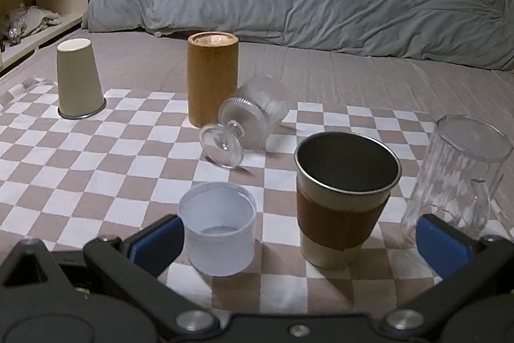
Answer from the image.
Since the white plastic cup seen at (x=216, y=214) won't move, the checkered cloth seen at (x=60, y=181) must go to the right in the image to meet it.
The beige cup seen at (x=347, y=173) lies, in relation to the checkered cloth seen at (x=60, y=181), on the right side of it in the image.
